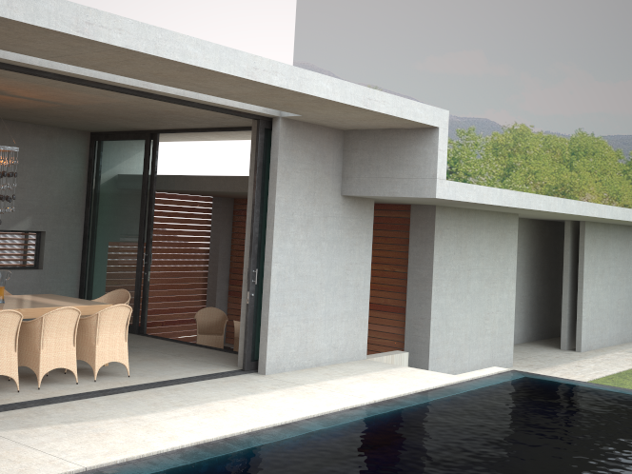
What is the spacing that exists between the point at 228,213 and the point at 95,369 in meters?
7.88

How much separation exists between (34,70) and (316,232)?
469 cm

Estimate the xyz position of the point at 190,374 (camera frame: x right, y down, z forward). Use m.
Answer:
(-1.52, 1.65, 10.29)

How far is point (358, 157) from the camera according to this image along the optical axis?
11.7 m

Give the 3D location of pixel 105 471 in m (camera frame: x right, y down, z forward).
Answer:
(-1.58, 1.75, 6.40)

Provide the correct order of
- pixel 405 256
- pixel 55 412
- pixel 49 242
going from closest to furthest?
1. pixel 55 412
2. pixel 49 242
3. pixel 405 256

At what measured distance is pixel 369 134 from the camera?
37.9 ft

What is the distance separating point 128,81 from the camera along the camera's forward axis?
8632mm

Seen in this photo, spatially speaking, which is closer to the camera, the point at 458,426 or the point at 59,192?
the point at 458,426

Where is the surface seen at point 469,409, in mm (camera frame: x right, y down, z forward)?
(1680, 1882, 9531)

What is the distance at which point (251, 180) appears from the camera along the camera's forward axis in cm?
1093

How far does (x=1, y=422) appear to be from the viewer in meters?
7.57

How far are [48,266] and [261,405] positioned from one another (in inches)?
243

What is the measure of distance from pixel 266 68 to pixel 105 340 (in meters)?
3.72

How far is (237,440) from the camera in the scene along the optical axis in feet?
24.8

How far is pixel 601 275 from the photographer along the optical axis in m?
20.6

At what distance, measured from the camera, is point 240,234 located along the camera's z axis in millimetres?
17040

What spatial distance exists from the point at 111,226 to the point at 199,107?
465cm

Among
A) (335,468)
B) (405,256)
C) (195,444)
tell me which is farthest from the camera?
(405,256)

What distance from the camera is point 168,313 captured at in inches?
649

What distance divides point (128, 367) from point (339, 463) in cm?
365

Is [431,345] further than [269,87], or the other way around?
[431,345]

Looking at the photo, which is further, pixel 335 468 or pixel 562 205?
pixel 562 205
